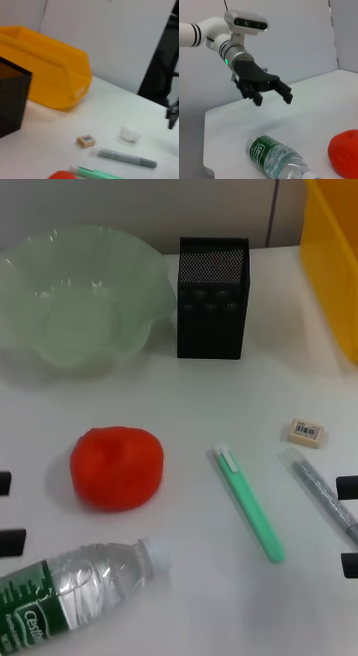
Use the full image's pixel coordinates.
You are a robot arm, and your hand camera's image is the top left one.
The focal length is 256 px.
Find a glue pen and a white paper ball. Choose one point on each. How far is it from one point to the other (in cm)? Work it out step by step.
Glue pen: at (125, 158), depth ≈ 46.8 cm
White paper ball: at (129, 132), depth ≈ 53.8 cm
Offset across the image ≈ 4.1 cm
Depth offset = 53.8 - 46.8 = 7.0 cm
Straight-line distance = √(offset across the image² + depth offset²) = √(4.1² + 7.0²) = 8.1 cm
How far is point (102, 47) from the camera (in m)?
0.89
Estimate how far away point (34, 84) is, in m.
0.55
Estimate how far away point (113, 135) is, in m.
0.55
